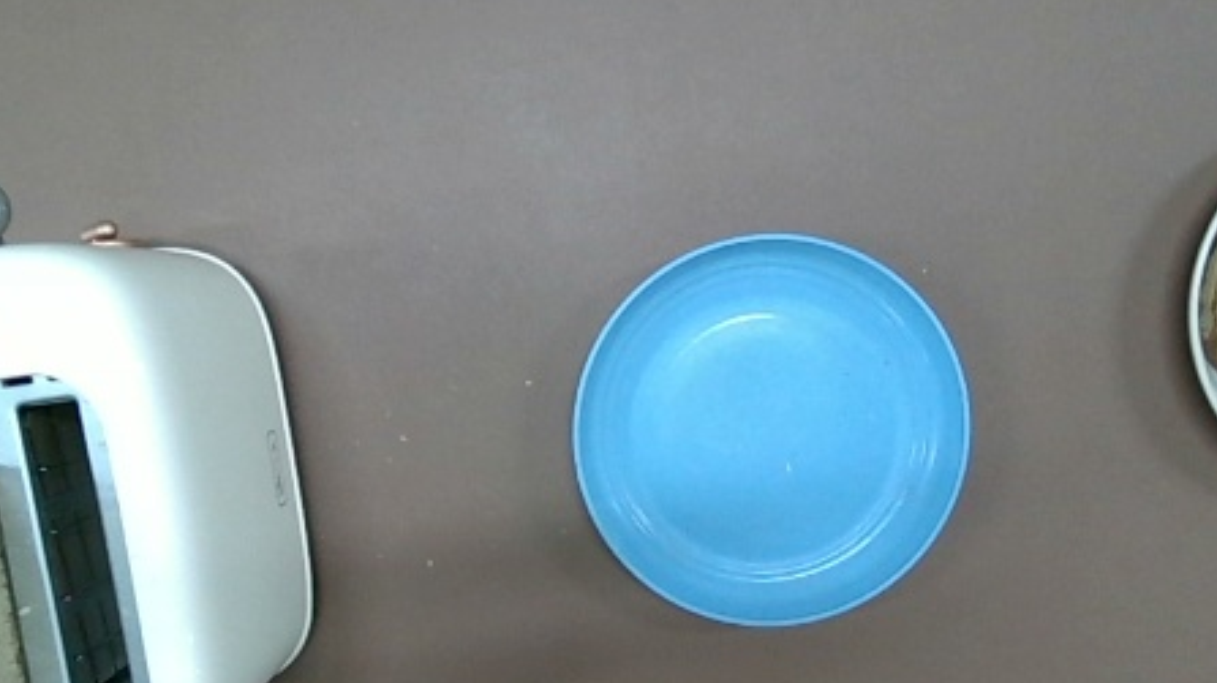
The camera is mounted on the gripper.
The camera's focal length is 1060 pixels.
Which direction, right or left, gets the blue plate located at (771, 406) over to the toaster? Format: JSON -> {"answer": "left"}
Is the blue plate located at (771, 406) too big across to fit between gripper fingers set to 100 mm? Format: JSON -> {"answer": true}
